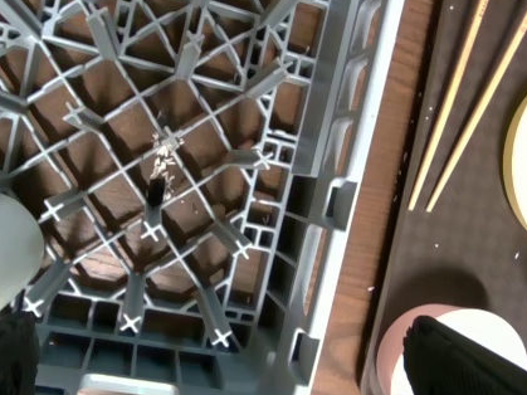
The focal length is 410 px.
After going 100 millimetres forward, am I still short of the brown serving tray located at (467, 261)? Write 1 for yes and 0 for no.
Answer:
1
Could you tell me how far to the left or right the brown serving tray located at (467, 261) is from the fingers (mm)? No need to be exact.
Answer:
right: 218 millimetres
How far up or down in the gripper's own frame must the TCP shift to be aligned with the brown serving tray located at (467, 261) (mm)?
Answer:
down: 144 millimetres
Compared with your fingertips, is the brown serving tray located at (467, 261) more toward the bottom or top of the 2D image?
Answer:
top
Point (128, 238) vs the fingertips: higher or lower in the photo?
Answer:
higher
